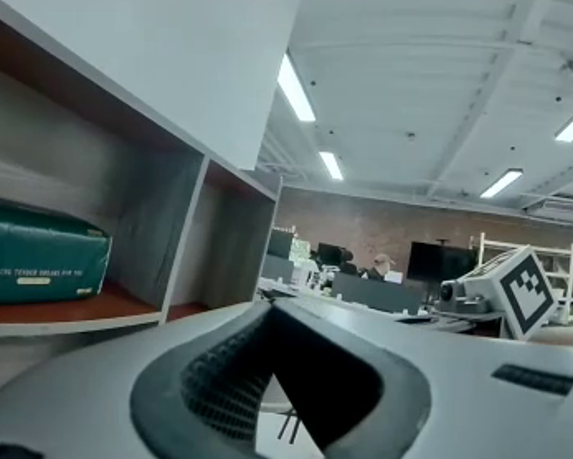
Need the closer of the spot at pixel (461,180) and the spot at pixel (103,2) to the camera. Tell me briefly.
It looks like the spot at pixel (103,2) is nearer.
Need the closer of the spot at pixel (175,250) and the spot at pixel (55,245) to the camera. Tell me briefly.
It looks like the spot at pixel (55,245) is nearer.
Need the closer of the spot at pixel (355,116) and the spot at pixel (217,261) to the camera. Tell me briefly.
It looks like the spot at pixel (217,261) is nearer.
